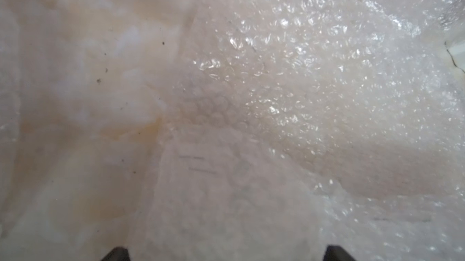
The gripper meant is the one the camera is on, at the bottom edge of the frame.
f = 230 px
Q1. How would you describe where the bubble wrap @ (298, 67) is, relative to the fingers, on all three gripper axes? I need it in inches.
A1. 2.4 inches right, 1.8 inches up, 4.9 inches forward.

